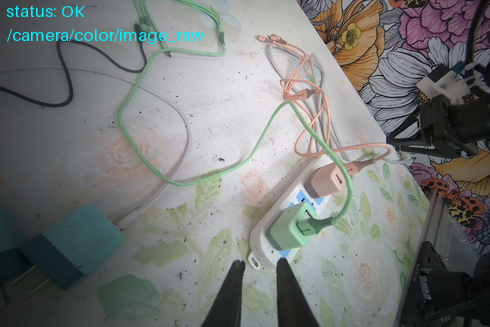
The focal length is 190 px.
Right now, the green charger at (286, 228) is 9.2 cm from the gripper tips.
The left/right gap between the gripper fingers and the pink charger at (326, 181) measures 8.4 cm to the right.
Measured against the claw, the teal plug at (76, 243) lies left.
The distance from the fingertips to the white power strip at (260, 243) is 11.8 cm.
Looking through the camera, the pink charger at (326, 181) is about 23.7 cm away.
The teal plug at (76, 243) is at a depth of 14.0 cm.
